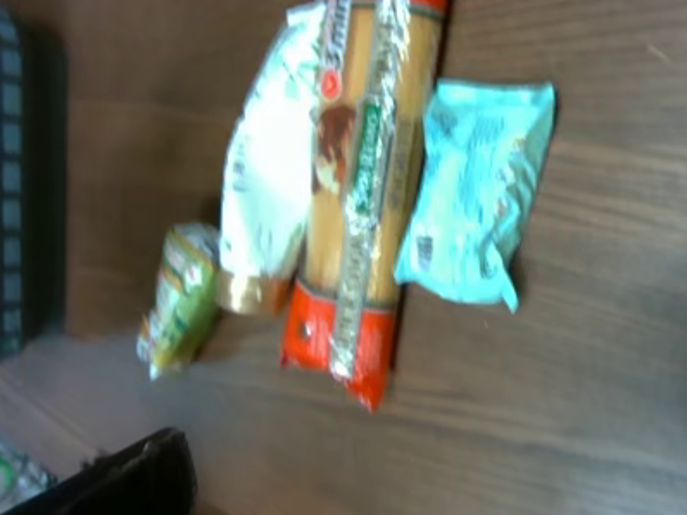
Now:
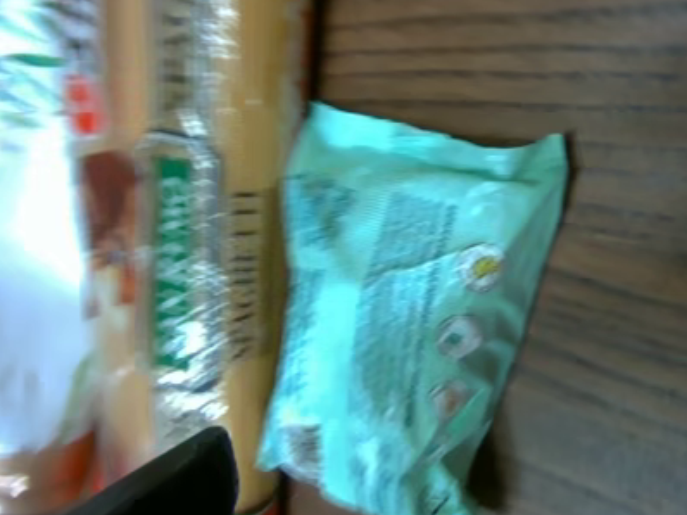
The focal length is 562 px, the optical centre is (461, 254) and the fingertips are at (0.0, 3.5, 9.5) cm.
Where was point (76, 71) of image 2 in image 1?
[328, 69]
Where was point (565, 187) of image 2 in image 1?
[554, 111]
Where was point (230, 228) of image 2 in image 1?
[396, 139]
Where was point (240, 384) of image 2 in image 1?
[390, 226]
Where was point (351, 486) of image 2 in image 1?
[449, 261]
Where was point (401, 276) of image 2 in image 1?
[480, 149]
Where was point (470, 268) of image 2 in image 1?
[511, 144]
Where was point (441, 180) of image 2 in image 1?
[498, 108]
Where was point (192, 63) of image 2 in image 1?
[389, 62]
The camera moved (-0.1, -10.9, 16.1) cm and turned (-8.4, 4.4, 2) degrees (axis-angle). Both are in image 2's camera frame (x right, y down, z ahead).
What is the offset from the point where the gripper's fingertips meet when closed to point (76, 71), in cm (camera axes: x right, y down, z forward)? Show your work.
In image 1: (328, 69)
Lens distortion: small
With the camera's turn undone = (328, 69) rotated by (8.4, -4.4, -2) degrees = (263, -27)
Shift in x = 263 - 76 = 187 px
Pixels from centre = 263 - 461 = -198 px
Depth = (focal length * move right - pixels from centre * move ahead) / shift = (562 * (-0.1) - (-198) * 16.1) / 187 = (-56.2 - (-3187.8)) / 187 = 3131.6 / 187 = 16.7 cm
Right of the camera ≈ -11.6 cm
Down from the camera ≈ -5.5 cm
Offset = (right, down, depth) - fingertips = (-11.6, -5.5, 16.7) - (0.0, 3.5, 9.5) = (-11.6, -9.0, 7.2) cm
Would the fingertips close on that exact spot? no
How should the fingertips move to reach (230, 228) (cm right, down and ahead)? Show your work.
In image 1: (396, 139)
Lens distortion: small
With the camera's turn undone = (396, 139) rotated by (8.4, -4.4, -2) degrees = (342, 51)
Shift in y = 51 - 228 = -177 px
Pixels from centre = 51 - 254 = -203 px
Depth = (focal length * move down - pixels from centre * move ahead) / shift = (562 * (-10.9) - (-203) * 16.1) / (-177) = (-6125.8 - (-3268.3)) / (-177) = -2857.5 / (-177) = 16.1 cm
Right of the camera = (x - centre x) * depth / focal length = (230 - 461) * 16.1 / 562 = -6.6 cm
Down from the camera = (y - centre y) * depth / focal length = (228 - 254) * 16.1 / 562 = -0.7 cm
Offset = (right, down, depth) - fingertips = (-6.6, -0.7, 16.1) - (0.0, 3.5, 9.5) = (-6.6, -4.2, 6.6) cm
Would the fingertips close on that exact spot? no
